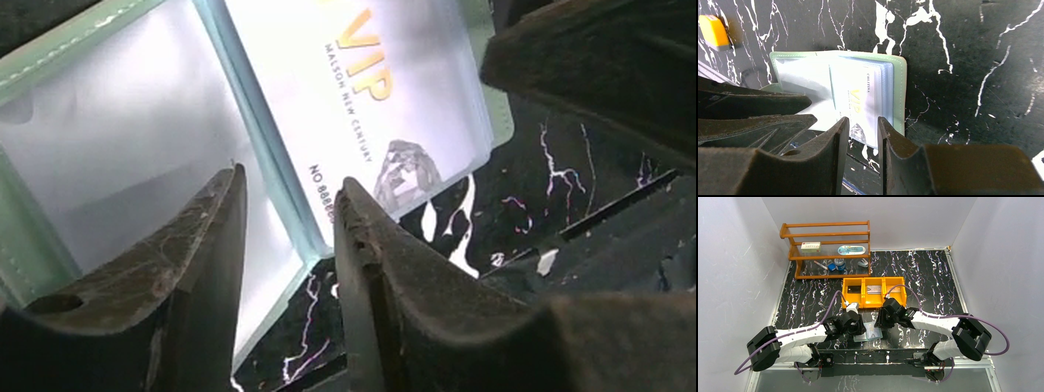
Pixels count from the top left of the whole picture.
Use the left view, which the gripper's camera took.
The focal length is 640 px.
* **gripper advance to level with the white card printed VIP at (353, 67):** 4.3 centimeters
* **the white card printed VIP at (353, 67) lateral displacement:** 1.9 centimeters right
